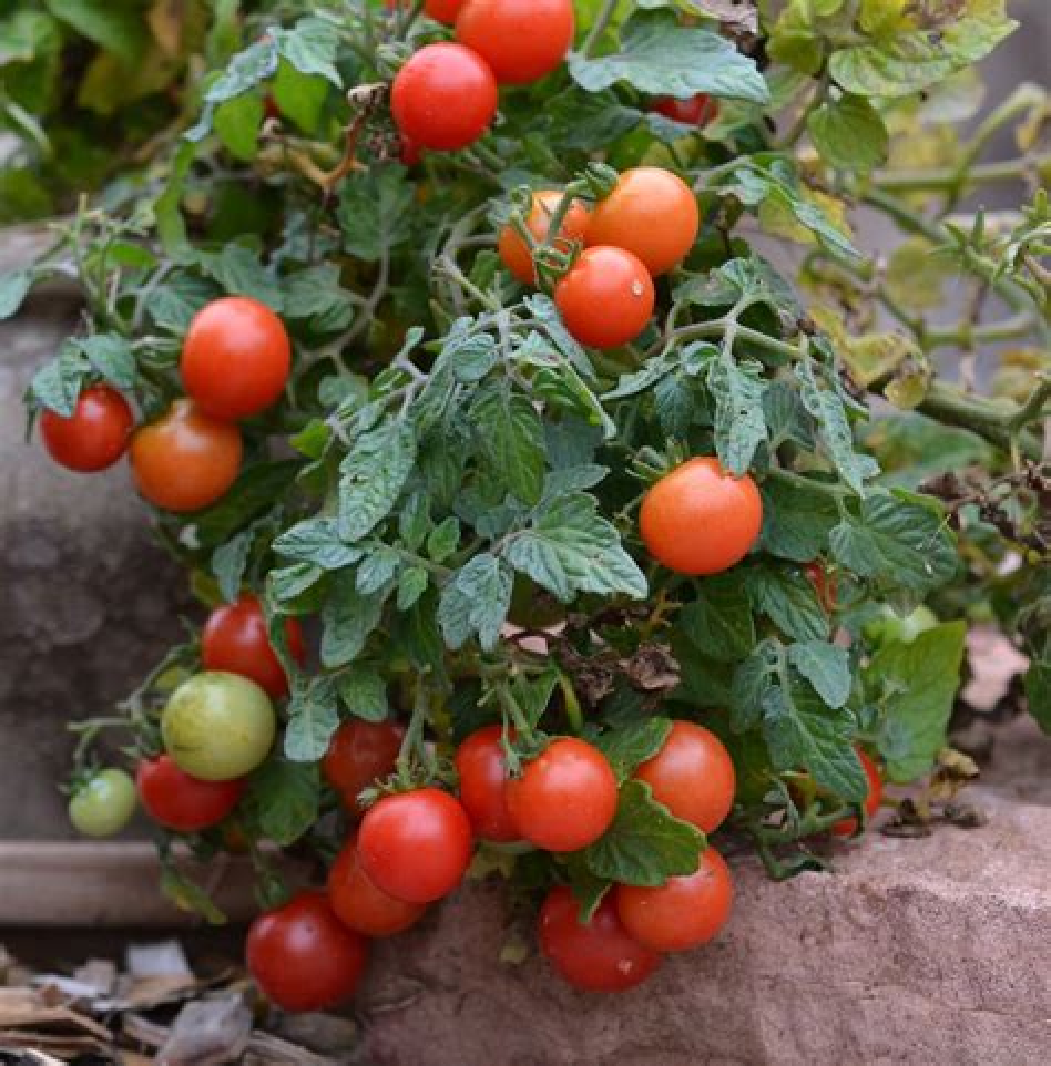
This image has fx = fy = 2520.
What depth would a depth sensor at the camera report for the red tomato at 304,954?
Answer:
60.2 cm
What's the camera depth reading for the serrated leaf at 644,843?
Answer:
53.8 cm
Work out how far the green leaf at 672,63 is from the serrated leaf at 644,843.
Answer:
18.7 cm
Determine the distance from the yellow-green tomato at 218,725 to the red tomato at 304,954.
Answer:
6.1 cm
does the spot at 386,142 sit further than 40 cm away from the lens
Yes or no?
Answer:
Yes
